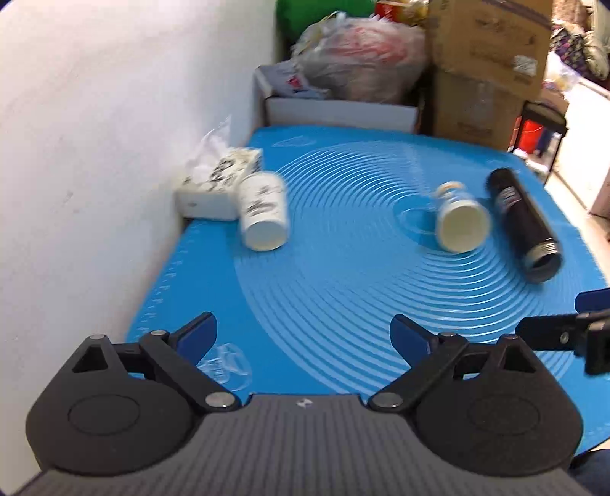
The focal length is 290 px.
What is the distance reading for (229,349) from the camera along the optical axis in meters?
0.247

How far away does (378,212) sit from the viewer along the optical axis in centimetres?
39.0

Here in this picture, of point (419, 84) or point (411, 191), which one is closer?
point (411, 191)

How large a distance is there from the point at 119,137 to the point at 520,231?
0.490 metres

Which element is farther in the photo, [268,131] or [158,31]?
[268,131]

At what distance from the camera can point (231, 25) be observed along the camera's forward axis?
406mm

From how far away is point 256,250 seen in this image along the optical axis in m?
0.337

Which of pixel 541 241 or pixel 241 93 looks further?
pixel 241 93

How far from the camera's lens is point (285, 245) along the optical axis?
1.135 feet

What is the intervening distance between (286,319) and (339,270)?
0.085m

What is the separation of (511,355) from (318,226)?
0.309 metres

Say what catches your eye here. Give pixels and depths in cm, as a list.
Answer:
- printed white paper cup (263, 214): 30.9 cm
- cream paper cup (461, 225): 30.6 cm
- white box (339, 110): 61.1 cm
- tissue pack (217, 186): 35.3 cm
- black flask (522, 225): 29.4 cm

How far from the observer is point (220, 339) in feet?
0.833

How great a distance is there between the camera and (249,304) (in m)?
0.284

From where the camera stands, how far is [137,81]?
237mm

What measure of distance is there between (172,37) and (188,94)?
3.77 inches

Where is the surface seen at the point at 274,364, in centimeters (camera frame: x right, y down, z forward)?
(-2.8, 10.3, 23.7)

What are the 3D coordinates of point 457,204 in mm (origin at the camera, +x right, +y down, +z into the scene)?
(176, -52, 296)
